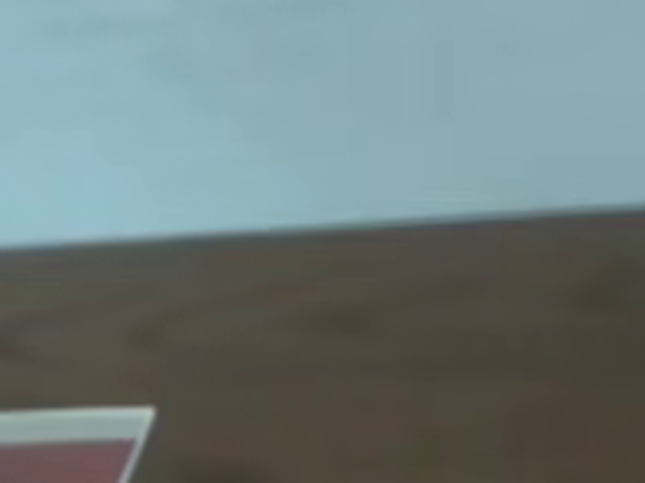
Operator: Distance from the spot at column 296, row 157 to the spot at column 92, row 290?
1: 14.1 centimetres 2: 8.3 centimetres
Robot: 1
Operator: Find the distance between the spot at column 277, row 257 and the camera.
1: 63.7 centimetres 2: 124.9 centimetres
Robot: 1
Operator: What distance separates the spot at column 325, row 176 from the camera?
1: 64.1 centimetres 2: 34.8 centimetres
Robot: 1
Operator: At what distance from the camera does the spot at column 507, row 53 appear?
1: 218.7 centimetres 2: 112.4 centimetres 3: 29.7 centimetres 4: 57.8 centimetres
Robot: 4
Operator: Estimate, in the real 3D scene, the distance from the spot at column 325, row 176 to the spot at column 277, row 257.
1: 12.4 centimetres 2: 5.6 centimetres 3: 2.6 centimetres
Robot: 2
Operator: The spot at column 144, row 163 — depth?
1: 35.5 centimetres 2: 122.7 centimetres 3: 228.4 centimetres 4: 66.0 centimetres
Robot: 4
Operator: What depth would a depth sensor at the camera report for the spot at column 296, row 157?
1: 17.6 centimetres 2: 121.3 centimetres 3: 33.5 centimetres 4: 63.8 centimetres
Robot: 4
